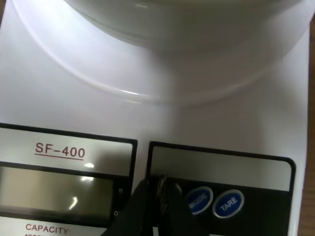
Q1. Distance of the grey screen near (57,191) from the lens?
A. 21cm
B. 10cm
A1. B

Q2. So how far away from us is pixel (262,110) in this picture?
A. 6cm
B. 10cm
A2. B

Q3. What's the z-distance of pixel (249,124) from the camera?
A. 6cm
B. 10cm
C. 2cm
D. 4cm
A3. B

